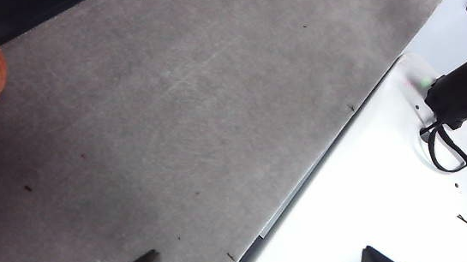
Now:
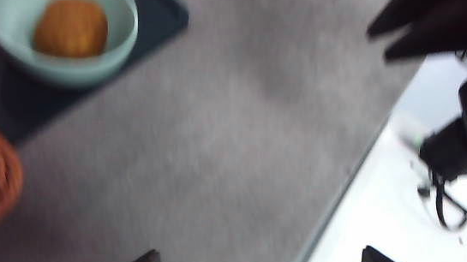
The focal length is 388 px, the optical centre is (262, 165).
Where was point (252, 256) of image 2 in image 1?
[247, 181]
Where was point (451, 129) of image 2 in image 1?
[462, 70]
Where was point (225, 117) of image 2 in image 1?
[228, 37]
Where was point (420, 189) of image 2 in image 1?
[422, 130]
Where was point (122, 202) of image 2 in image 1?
[115, 113]
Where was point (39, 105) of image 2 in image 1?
[28, 2]
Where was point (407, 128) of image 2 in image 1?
[415, 68]
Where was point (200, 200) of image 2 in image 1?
[197, 120]
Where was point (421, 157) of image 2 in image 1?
[427, 100]
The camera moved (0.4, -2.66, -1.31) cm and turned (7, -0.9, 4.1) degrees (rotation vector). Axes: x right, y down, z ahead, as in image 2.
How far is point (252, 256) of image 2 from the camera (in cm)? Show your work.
Same point in image 1: (247, 181)
Lens distortion: small
Corrected for the turn = (247, 181) rotated by (-7, 0.9, -4.1) degrees = (256, 230)
Parallax in y = 230 - 256 = -26 px
Pixels from centre = 230 - 165 = 65 px
Depth = (focal length * move down - pixels from centre * move ahead) / parallax = (388 * (-2.66) - 65 * (-1.31)) / (-26) = (-1032.08 - (-85.15)) / (-26) = -946.93 / (-26) = 36.4 cm
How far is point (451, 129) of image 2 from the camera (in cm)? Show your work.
Same point in image 1: (462, 70)
Lens distortion: small
Corrected for the turn = (462, 70) rotated by (-7, 0.9, -4.1) degrees = (459, 105)
Parallax in y = 105 - 129 = -24 px
Pixels from centre = 105 - 165 = -60 px
Depth = (focal length * move down - pixels from centre * move ahead) / parallax = (388 * (-2.66) - (-60) * (-1.31)) / (-24) = (-1032.08 - 78.6) / (-24) = -1110.68 / (-24) = 46.3 cm
